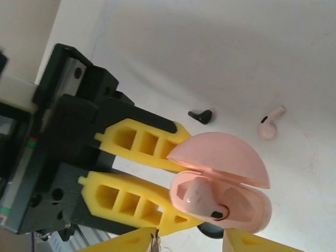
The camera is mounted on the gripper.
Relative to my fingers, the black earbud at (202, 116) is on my right.
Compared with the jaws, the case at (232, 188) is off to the right.
